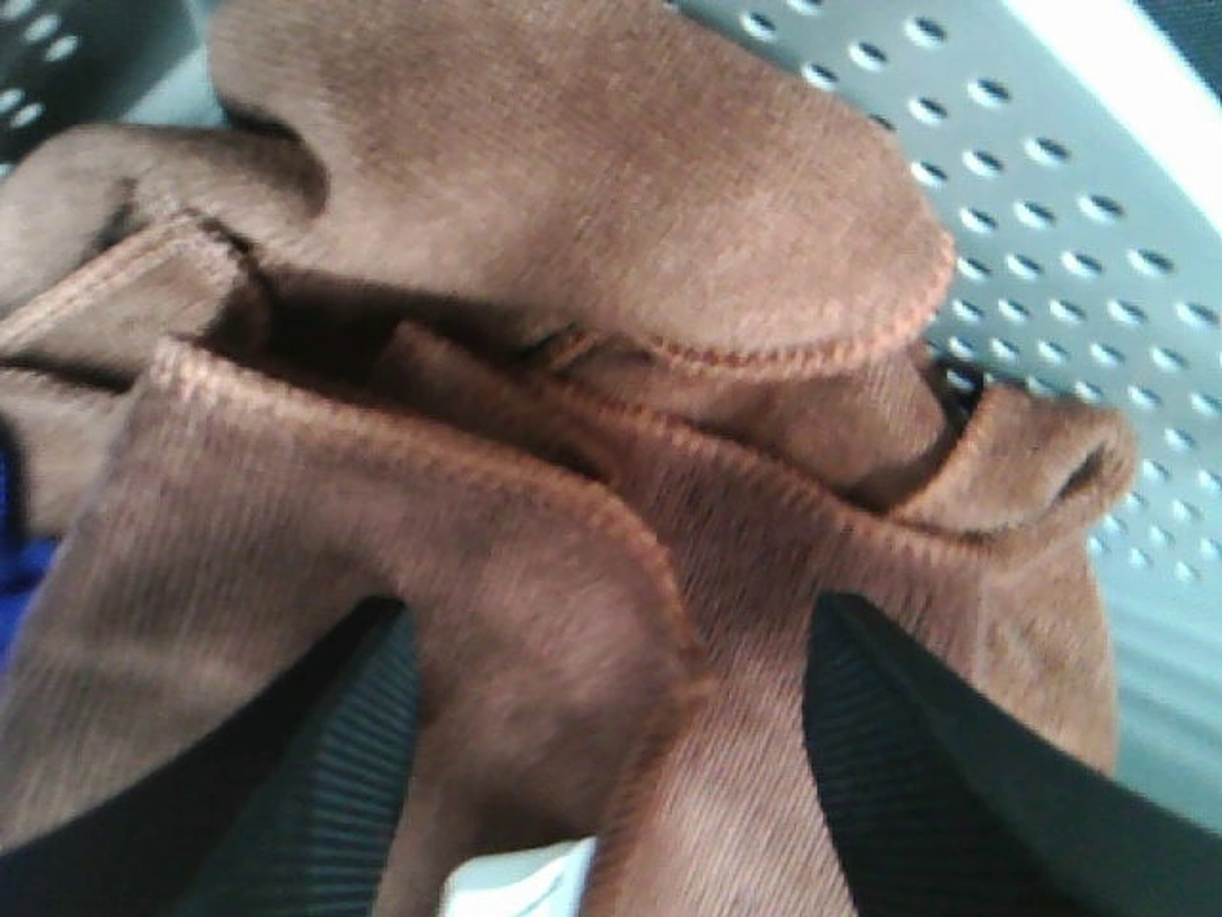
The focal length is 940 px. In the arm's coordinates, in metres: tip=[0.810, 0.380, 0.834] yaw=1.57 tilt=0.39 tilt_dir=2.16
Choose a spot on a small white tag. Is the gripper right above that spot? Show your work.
Small white tag: at (518, 885)
Where the gripper would land: (601, 658)
Error right in the picture: about -0.012 m
Error up in the picture: about -0.025 m
Picture right, in the arm's axes = (cos(yaw), sin(yaw)) = (cos(1.57), sin(1.57)) = (0.001, 1.000)
Picture up, in the arm's axes = (-sin(yaw), cos(yaw)) = (-1.000, 0.001)
Move = error right * picture right + error up * picture up = -0.012 * (0.001, 1.000) + (-0.025) * (-1.000, 0.001) = (0.025, -0.012) m
Target = tip + move = (0.810, 0.380) + (0.025, -0.012) = (0.835, 0.368) m
Distance to move = sqrt(0.025^2 + (-0.012)^2) = 0.028 m
Lined up (within 0.02 m)? 0.028 >= 0.02, so no
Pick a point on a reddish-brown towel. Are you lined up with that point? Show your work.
Reddish-brown towel: at (575, 383)
Where the gripper would land: (601, 658)
Error right in the picture: about 0.006 m (measured in the arm's xy plane; from this camera angle, the point appears left of the landing spot)
Error up in the picture: about 0.032 m
Picture right, in the arm's axes = (cos(yaw), sin(yaw)) = (cos(1.57), sin(1.57)) = (0.001, 1.000)
Picture up, in the arm's axes = (-sin(yaw), cos(yaw)) = (-1.000, 0.001)
Move = error right * picture right + error up * picture up = 0.006 * (0.001, 1.000) + 0.032 * (-1.000, 0.001) = (-0.032, 0.006) m
Target = tip + move = (0.810, 0.380) + (-0.032, 0.006) = (0.778, 0.386) m
Distance to move = sqrt((-0.032)^2 + 0.006^2) = 0.033 m
Lined up (within 0.02 m)? 0.033 >= 0.02, so no
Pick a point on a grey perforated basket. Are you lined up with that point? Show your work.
Grey perforated basket: at (1070, 287)
Where the gripper would land: (601, 658)
Error right in the picture: about 0.064 m
Error up in the picture: about 0.048 m
Picture right, in the arm's axes = (cos(yaw), sin(yaw)) = (cos(1.57), sin(1.57)) = (0.001, 1.000)
Picture up, in the arm's axes = (-sin(yaw), cos(yaw)) = (-1.000, 0.001)
Move = error right * picture right + error up * picture up = 0.064 * (0.001, 1.000) + 0.048 * (-1.000, 0.001) = (-0.048, 0.064) m
Target = tip + move = (0.810, 0.380) + (-0.048, 0.064) = (0.762, 0.444) m
Distance to move = sqrt((-0.048)^2 + 0.064^2) = 0.080 m
Lined up (within 0.02 m)? 0.080 >= 0.02, so no
